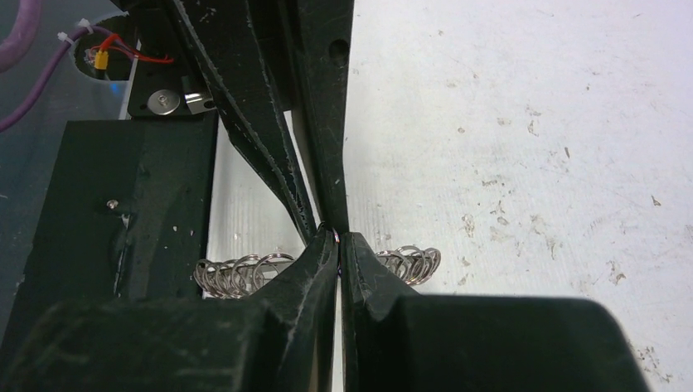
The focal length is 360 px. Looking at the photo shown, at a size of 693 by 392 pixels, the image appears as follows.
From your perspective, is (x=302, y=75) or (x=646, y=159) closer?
(x=302, y=75)

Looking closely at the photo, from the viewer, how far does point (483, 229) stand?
0.320 metres

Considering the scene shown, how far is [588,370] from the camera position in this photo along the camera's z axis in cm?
3.0

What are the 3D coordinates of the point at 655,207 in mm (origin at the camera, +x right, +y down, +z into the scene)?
(297, 11, 342)

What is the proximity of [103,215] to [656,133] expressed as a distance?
54.8 cm

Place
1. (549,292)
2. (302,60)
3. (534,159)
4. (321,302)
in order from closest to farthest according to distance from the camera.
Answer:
(321,302) → (302,60) → (549,292) → (534,159)

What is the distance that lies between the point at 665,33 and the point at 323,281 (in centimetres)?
58.4

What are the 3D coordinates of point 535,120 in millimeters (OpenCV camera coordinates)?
(198, -79, 376)

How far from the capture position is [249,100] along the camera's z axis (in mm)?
124

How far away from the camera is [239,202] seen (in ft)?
1.029

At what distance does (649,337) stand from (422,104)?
0.927 feet

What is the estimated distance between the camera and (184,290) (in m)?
0.280

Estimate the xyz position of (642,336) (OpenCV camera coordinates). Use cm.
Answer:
(24.2, 11.5, 29.1)

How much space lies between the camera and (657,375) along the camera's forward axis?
0.279 metres

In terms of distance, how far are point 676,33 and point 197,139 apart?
0.585 m

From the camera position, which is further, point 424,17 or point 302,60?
point 424,17

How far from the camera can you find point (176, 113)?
1.112 ft

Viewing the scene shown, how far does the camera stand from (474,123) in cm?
36.8

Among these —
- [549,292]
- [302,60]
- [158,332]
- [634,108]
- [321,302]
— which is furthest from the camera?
[634,108]

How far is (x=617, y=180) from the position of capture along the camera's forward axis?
35.2 centimetres

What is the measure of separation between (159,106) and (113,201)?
0.328 feet

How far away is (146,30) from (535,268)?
42.0 cm

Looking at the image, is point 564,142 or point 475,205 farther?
point 564,142
